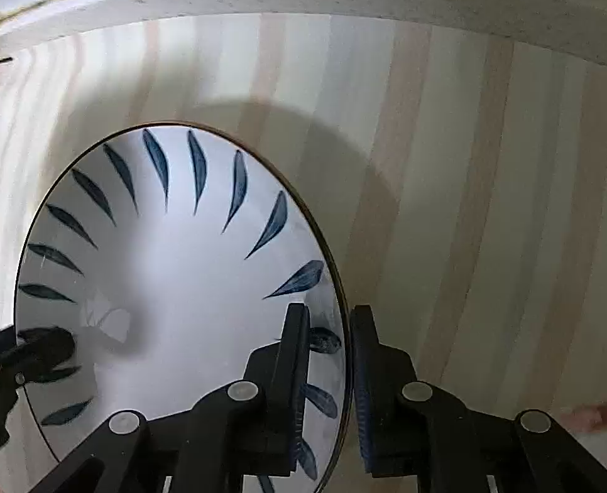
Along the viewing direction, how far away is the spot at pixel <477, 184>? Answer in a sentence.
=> It's 14.2 cm away.
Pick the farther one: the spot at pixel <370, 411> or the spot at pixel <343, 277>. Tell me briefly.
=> The spot at pixel <343, 277>.
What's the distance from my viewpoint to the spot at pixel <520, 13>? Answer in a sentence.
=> It's roughly 11.8 cm from the lens.
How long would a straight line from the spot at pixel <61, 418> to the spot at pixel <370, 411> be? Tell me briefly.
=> 17.5 cm
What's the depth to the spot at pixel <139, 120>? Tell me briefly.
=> 19.6 cm, roughly.
